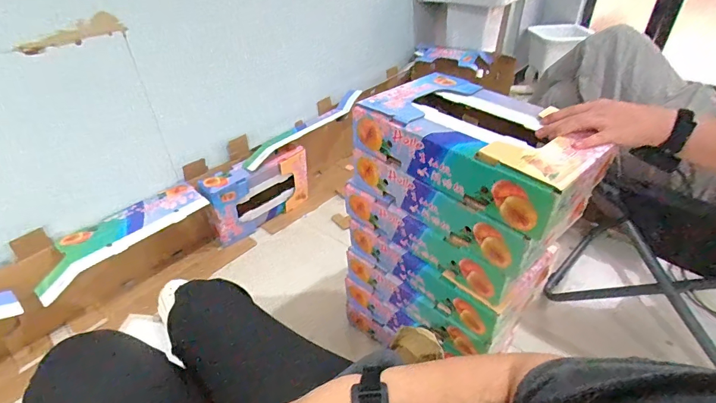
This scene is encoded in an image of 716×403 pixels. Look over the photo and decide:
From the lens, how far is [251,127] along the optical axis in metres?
1.495

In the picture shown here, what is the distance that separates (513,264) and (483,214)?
0.098m

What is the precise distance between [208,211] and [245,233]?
164 mm

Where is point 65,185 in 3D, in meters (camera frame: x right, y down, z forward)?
(-0.832, -0.045, 1.104)

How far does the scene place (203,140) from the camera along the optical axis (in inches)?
53.35

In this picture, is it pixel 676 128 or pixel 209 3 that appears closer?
pixel 676 128

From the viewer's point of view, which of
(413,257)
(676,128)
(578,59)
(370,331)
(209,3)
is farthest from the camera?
(209,3)

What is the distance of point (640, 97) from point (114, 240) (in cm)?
133.9

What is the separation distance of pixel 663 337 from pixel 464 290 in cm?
73.5

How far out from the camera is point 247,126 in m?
1.484

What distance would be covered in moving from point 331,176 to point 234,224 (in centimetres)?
51.1

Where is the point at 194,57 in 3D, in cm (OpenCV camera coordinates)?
(-53.8, -47.2, 127.4)

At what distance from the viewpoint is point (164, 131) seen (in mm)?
1233

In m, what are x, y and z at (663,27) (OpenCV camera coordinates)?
(1.255, -0.717, 1.593)

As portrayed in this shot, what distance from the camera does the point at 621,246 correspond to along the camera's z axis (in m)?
1.436

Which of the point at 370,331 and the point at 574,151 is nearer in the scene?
the point at 574,151

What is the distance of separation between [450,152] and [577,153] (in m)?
0.189

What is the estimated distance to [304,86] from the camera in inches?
62.49

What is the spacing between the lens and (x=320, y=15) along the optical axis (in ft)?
5.150

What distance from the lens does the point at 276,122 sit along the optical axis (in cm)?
155.7

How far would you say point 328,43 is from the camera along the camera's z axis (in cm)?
161.8

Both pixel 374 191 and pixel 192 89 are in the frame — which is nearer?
pixel 374 191

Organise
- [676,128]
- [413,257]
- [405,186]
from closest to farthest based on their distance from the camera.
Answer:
[676,128], [405,186], [413,257]
